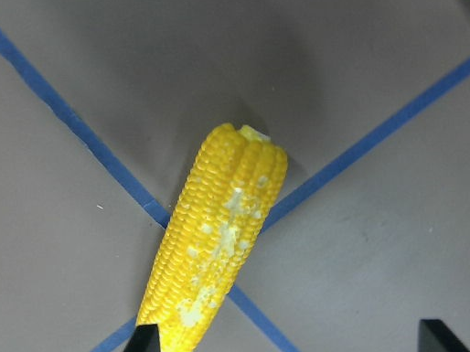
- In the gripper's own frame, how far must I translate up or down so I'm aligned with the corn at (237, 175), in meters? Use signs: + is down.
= -0.052
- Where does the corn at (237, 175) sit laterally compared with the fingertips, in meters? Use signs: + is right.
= -0.021
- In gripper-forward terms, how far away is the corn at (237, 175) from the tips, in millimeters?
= 73
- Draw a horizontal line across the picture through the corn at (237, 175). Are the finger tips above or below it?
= below
